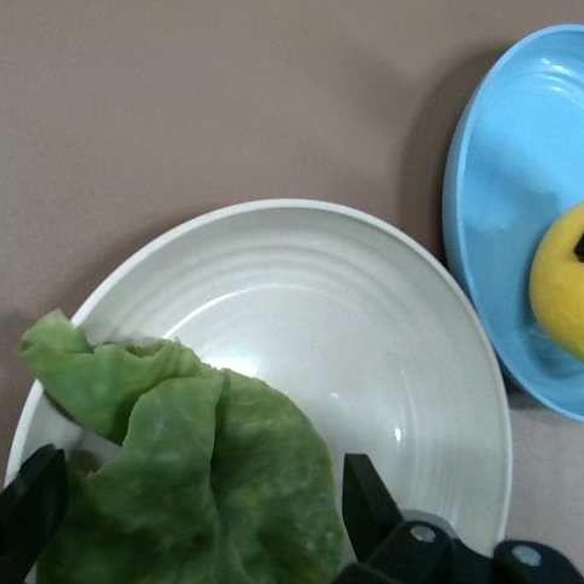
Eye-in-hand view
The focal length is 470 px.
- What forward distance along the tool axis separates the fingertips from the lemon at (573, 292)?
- Only counting the approach direction, the lemon at (573, 292) is forward of the fingertip plane by 3.9 centimetres.
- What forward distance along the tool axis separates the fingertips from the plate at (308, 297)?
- Only counting the approach direction, the plate at (308, 297) is forward of the fingertip plane by 2.8 centimetres.
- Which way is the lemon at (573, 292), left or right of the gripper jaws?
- In the photo, the lemon at (573, 292) is found to the right of the gripper.
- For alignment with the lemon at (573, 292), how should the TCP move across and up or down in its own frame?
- The alignment correction needed for the lemon at (573, 292) in the end effector's frame is 15.3 centimetres right and 6.1 centimetres up.
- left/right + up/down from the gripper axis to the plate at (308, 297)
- Aligning the claw with the plate at (308, 297) in the gripper's own frame takes 3.9 centimetres right and 6.0 centimetres up.
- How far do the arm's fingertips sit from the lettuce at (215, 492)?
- From the end effector fingertips to the lettuce at (215, 492) it is 1.1 centimetres.
